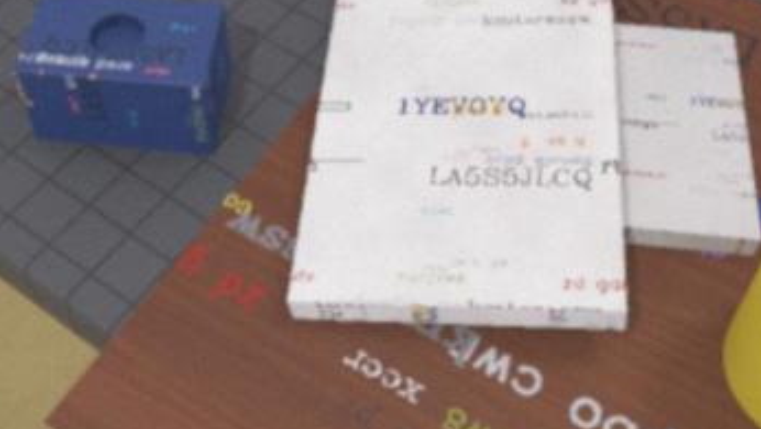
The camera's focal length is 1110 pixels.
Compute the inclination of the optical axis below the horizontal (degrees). 57 degrees.
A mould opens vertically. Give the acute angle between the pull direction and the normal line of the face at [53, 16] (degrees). 0 degrees.
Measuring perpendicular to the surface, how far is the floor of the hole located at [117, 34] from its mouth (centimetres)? 0.6 centimeters.
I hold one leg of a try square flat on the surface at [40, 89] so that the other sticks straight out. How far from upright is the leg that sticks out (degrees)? 90 degrees.
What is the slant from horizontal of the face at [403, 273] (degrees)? 9 degrees.
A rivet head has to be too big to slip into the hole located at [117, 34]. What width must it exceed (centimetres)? 1.9 centimeters.
